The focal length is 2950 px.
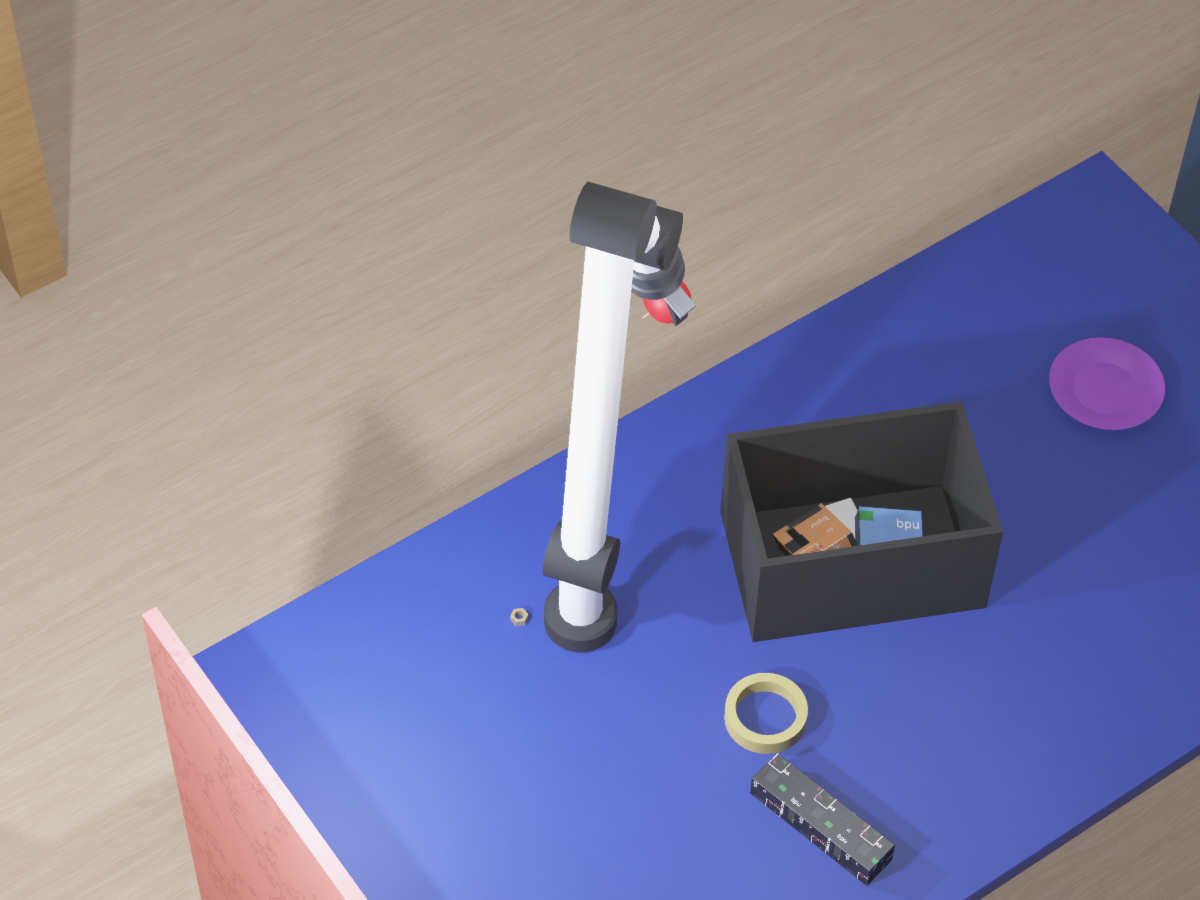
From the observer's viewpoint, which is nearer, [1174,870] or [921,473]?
[921,473]

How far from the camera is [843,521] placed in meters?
3.732

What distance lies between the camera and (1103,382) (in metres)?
3.905

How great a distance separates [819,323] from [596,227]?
0.871 metres

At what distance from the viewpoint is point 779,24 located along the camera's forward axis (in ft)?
17.107

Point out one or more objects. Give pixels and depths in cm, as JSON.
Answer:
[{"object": "box", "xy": [814, 533], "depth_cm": 367.8}]

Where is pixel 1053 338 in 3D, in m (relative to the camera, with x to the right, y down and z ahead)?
(0.608, -0.149, 3.953)

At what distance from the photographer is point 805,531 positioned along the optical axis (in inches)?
145.21

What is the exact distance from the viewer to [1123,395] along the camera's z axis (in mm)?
3893

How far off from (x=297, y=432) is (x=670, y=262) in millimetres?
1457

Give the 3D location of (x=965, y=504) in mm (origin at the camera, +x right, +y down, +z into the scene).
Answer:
(457, 68, 3690)

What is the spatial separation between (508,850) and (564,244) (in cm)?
164.0

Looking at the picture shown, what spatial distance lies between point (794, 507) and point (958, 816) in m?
0.480

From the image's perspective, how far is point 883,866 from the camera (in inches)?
136.87

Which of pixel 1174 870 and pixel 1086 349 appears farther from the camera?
pixel 1174 870

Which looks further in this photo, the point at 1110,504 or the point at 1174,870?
the point at 1174,870

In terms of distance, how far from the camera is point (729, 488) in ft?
12.074

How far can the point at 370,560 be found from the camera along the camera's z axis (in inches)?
146.84
